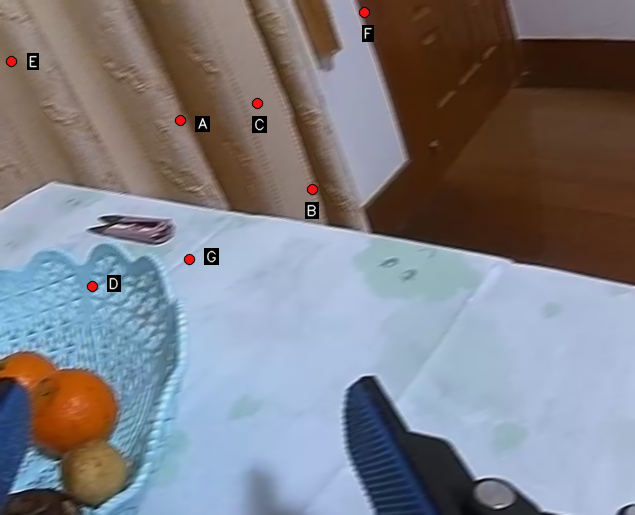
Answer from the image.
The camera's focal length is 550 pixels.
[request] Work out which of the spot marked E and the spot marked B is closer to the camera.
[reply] The spot marked E, I think.
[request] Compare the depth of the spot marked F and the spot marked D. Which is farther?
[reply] The spot marked F is further away.
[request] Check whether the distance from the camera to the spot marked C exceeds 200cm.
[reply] no
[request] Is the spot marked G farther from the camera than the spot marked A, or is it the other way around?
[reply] The farther one is the spot marked A.
